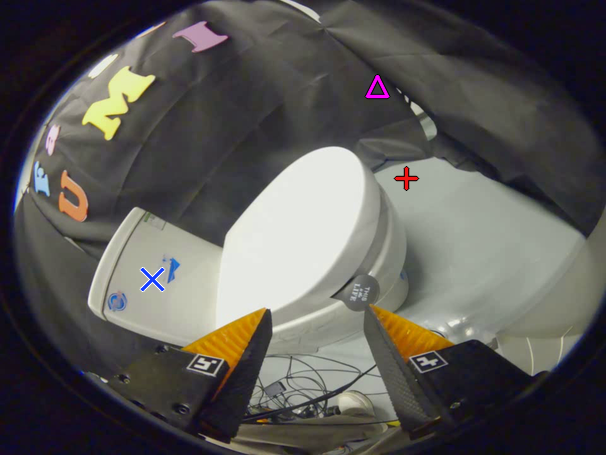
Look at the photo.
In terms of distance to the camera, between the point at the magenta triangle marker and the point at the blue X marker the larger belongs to the point at the magenta triangle marker.
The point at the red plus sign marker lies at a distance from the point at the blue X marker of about 91.7 centimeters.
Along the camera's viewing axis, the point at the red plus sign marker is 70.3 centimeters out.
